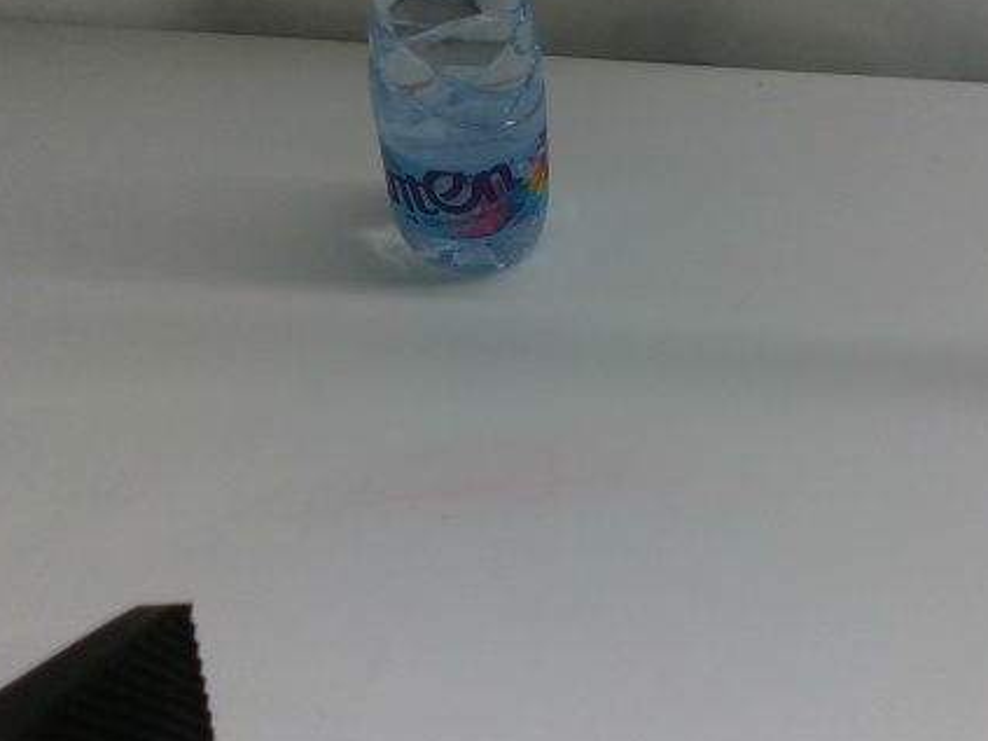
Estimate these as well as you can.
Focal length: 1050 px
Counting only the direction the gripper points, the bottle seen at <456, 52> is ahead of the jaw tips by 0.286 m.
Aiming the tool tip at the bottle seen at <456, 52> without moving forward requires 0.060 m left and 0.056 m up.
